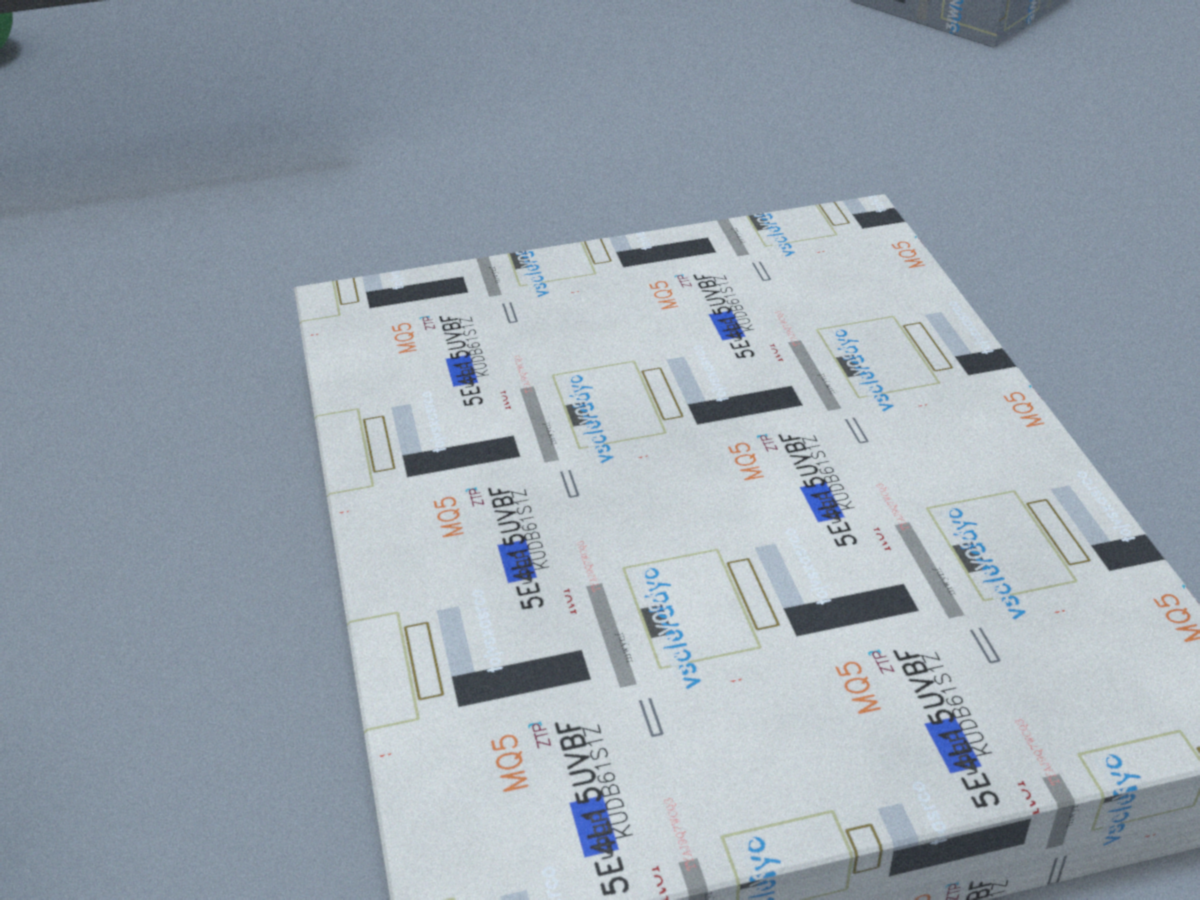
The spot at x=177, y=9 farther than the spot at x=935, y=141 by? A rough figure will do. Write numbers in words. eleven centimetres
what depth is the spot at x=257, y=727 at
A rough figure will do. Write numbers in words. thirty-four centimetres
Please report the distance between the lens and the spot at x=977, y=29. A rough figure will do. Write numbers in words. sixty centimetres
